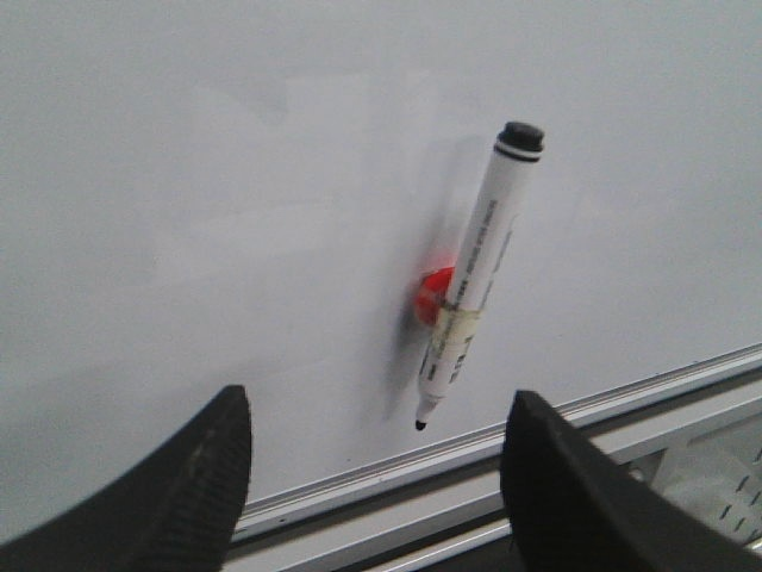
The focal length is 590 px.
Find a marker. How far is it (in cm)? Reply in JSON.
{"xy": [517, 148], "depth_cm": 18.8}
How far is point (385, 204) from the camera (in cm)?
20.7
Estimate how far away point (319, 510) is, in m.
0.282
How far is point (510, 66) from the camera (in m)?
0.197
